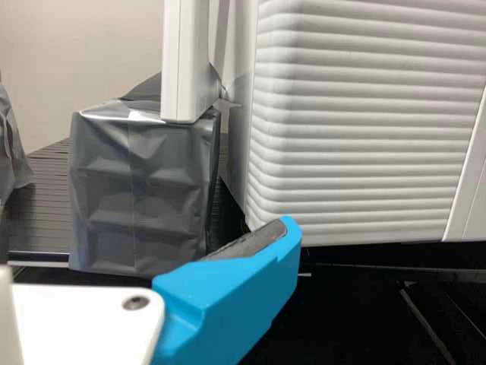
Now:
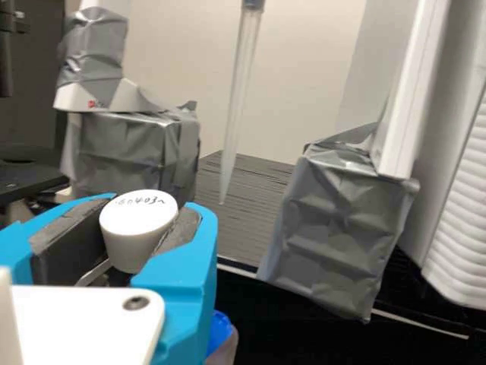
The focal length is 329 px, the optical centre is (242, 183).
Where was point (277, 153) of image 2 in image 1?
hidden
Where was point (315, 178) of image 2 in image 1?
[96, 137]
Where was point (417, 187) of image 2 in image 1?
[210, 129]
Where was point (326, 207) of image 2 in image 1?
[120, 170]
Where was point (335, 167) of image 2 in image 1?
[115, 120]
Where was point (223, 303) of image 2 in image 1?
hidden
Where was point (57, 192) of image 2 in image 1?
out of view
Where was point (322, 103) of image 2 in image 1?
hidden
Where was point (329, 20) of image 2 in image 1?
out of view
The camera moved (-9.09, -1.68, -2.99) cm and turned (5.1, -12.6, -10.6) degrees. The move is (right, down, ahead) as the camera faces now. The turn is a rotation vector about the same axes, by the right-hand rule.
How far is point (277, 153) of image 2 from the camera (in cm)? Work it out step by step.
Same point in image 1: hidden, so can't triangulate
Depth by eye ≈ 78.0 cm
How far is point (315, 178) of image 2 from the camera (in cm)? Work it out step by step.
Same point in image 1: (96, 137)
Lens distortion: small
Without the rotation = (96, 137) rotated by (-5.1, 12.6, 10.6) degrees = (184, 151)
Parallax in x = 184 - 315 = -131 px
Pixels from centre = 184 - 242 = -58 px
Depth = (focal length * move right - pixels from centre * move ahead) / parallax = (329 * (-9.09) - (-58) * (-2.99)) / (-131) = (-2990.61 - 173.42) / (-131) = -3164.03 / (-131) = 24.2 cm
